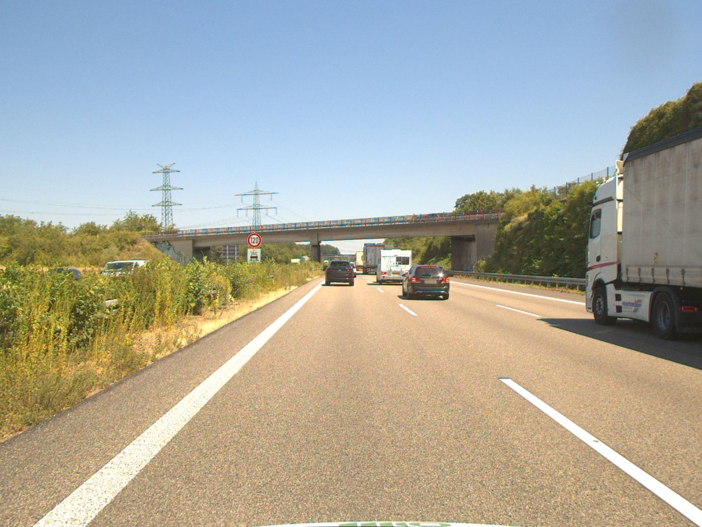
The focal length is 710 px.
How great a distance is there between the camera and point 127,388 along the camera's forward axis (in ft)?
28.0

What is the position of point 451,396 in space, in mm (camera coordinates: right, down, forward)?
(1166, 1477, 8244)

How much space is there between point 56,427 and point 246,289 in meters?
22.0

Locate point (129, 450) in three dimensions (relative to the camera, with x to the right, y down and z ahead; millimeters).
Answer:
(-1790, 1442, 5748)

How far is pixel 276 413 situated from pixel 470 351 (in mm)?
6068

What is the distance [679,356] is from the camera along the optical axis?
39.3 feet

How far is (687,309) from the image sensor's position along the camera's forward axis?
14.1 meters

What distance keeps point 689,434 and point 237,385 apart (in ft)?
16.7

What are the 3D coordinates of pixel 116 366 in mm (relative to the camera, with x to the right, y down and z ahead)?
(-3125, 1312, 9475)

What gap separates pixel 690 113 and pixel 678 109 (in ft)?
6.12

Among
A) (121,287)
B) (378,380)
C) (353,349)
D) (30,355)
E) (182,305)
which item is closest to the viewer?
(30,355)

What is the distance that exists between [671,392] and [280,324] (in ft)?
34.9

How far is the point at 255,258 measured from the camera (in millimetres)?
37975

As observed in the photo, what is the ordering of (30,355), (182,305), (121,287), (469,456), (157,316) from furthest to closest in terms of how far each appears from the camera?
(182,305) > (157,316) > (121,287) > (30,355) > (469,456)

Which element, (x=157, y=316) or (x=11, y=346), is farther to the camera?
(x=157, y=316)

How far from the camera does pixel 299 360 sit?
11172 millimetres

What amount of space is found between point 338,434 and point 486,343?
26.5 ft

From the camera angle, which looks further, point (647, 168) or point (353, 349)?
point (647, 168)

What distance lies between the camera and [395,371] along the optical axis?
1020cm

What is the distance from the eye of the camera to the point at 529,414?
288 inches

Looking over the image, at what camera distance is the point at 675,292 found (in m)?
14.8

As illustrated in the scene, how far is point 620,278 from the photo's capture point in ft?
57.4

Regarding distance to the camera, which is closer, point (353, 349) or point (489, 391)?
point (489, 391)
